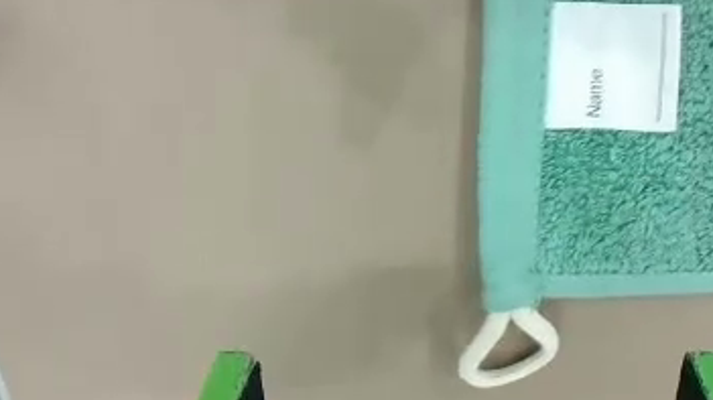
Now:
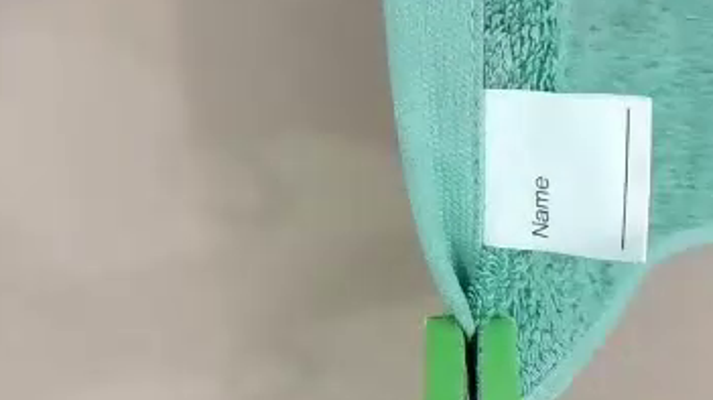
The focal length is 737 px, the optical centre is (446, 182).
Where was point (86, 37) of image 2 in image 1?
[238, 3]
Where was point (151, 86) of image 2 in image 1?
[314, 68]
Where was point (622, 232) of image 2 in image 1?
moved
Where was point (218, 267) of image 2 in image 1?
[365, 283]
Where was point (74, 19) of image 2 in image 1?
out of view
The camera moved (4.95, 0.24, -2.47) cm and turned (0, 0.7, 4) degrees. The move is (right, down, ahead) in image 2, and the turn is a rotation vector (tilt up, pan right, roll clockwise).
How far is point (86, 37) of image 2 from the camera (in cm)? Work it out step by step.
Same point in image 1: (238, 3)
Lens distortion: too large to triangulate
Depth by eye ≈ 19.4 cm
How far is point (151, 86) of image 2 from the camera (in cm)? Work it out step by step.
Same point in image 1: (314, 68)
Lens distortion: too large to triangulate
Depth by eye ≈ 20.2 cm
